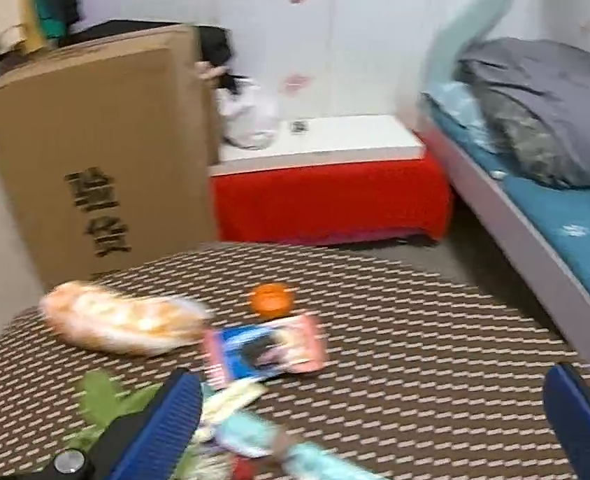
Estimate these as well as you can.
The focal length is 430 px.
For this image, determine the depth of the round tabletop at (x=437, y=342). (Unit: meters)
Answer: 0.309m
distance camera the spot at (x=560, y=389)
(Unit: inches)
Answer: 3.5in
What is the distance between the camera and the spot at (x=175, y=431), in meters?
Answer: 0.098m
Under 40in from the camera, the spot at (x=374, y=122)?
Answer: no
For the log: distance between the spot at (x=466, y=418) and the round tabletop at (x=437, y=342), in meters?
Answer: 0.070m
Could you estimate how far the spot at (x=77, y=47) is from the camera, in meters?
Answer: 0.874m
